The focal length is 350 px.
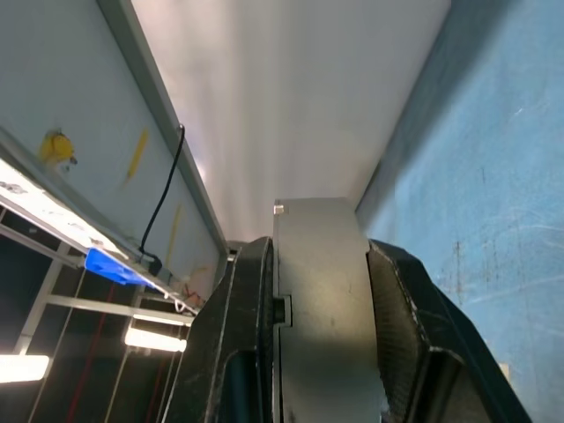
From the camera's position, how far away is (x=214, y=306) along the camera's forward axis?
0.069 metres

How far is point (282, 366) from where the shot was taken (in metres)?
0.076

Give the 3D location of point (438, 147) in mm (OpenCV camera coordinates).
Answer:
(196, -82, 422)

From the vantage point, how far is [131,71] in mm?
509

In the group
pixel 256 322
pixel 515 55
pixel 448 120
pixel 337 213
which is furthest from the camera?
pixel 448 120

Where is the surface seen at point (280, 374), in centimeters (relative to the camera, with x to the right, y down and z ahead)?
(0.1, 3.5, 7.6)

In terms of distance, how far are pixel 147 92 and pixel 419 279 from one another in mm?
570

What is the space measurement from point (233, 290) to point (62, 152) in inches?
15.61

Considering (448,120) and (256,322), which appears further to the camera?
(448,120)

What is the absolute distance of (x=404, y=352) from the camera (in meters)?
0.065

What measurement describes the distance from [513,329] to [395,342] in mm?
222

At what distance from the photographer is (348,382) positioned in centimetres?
7.4

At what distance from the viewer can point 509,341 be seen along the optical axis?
23.5 cm

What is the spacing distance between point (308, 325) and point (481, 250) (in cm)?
26.5

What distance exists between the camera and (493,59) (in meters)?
0.317

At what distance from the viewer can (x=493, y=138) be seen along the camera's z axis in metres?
0.297

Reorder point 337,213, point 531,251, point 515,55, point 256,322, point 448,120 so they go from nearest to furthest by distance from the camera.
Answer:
point 256,322 < point 337,213 < point 531,251 < point 515,55 < point 448,120

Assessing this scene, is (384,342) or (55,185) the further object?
(55,185)

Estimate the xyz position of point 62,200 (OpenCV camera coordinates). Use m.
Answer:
(-0.224, -0.015, 0.355)

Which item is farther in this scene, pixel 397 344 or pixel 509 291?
pixel 509 291

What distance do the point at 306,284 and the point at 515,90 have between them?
0.291m

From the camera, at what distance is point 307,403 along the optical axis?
74 millimetres

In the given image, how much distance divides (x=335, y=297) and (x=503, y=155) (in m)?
0.268
